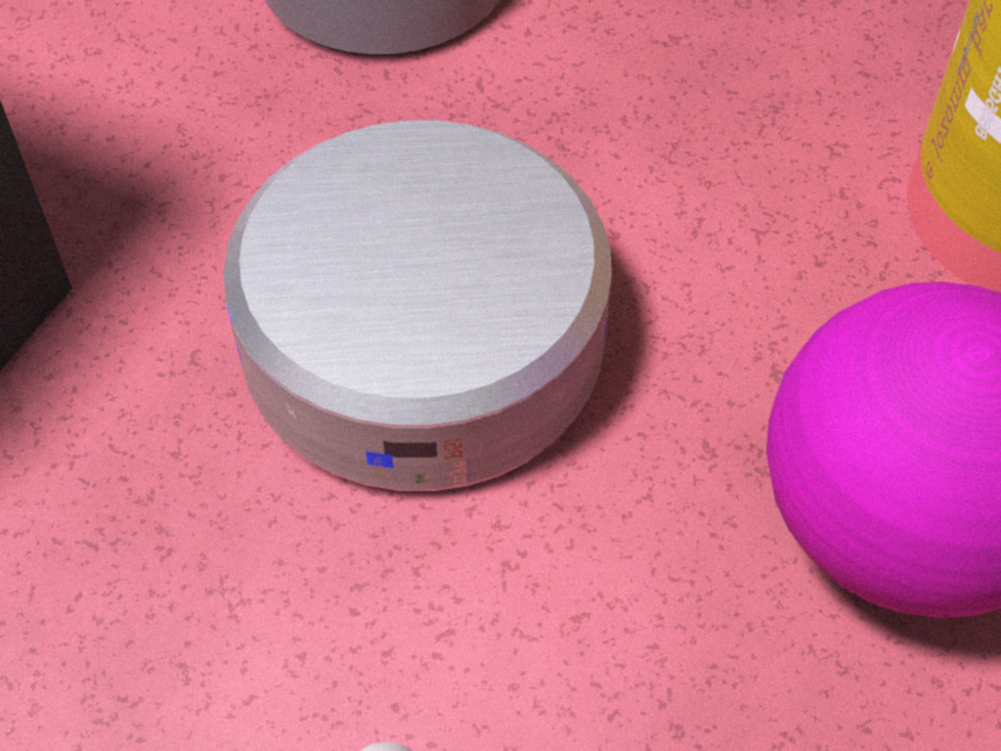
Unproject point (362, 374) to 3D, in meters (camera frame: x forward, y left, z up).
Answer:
(0.308, 0.028, 0.000)

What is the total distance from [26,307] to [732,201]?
174mm

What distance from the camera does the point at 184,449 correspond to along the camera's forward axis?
33.9 centimetres

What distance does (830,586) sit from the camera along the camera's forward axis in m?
0.320

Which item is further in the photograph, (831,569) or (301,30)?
(301,30)

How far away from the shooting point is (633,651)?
12.27 inches

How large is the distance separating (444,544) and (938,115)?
15.3cm

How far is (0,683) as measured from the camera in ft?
1.009

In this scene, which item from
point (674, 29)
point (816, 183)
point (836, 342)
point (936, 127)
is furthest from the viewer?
point (674, 29)

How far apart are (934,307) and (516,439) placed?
0.091 metres

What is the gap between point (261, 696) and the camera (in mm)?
306

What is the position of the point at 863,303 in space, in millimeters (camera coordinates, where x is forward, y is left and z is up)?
(295, -71, 14)

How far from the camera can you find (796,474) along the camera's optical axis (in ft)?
0.945

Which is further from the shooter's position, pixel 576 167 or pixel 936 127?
pixel 576 167

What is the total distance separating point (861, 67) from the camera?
1.337ft

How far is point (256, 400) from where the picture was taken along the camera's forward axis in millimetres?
336

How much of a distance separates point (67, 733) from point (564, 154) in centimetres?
18.7

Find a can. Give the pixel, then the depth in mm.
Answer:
[419, 303], 318 mm
